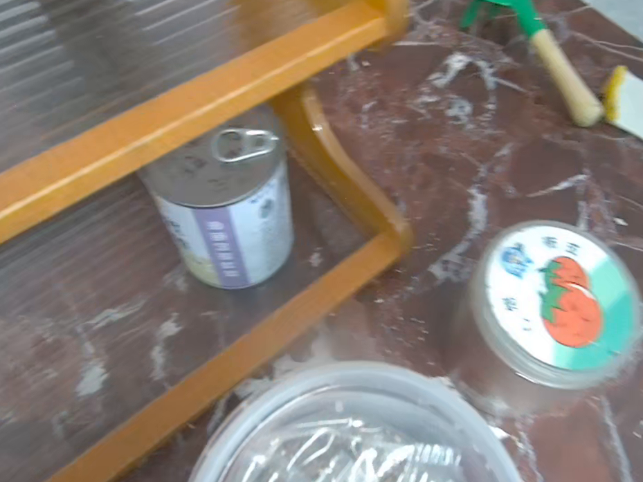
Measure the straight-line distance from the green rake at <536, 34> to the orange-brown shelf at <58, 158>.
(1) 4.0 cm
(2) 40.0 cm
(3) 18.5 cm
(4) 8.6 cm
(2)
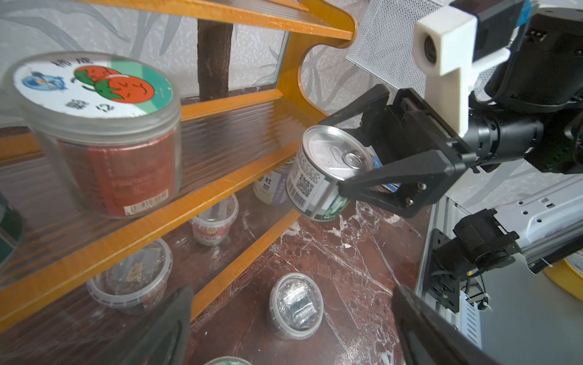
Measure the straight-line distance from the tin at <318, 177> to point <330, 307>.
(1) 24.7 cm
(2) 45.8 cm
(1)
